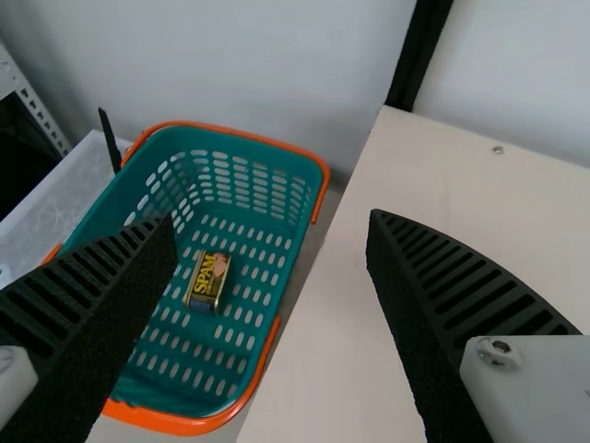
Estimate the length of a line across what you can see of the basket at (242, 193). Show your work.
Physical size ≈ 39.4 cm
Edges: (123, 420), (225, 128)
Size in pixels = sqrt((225 - 123)^2 + (420 - 128)^2) = 309 px
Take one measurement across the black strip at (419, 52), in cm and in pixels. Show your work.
Physical size ≈ 3.7 cm
Edges: (403, 46), (431, 57)
Size in pixels = sqrt((431 - 403)^2 + (57 - 46)^2) = 30 px
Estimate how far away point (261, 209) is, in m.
0.66
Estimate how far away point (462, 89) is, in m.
0.51
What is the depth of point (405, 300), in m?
0.10
